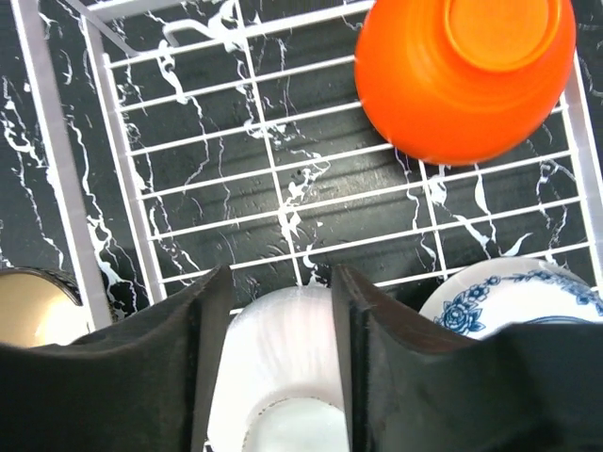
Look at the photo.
> Compute the lateral displacement of the blue-and-white bowl @ column 499, row 292 from the center of the fingertips. Report lengths in meters.
0.097 metres to the right
